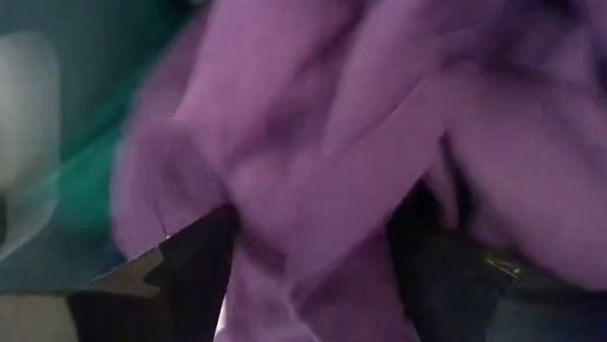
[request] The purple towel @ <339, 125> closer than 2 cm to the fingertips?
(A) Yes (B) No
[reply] (B)
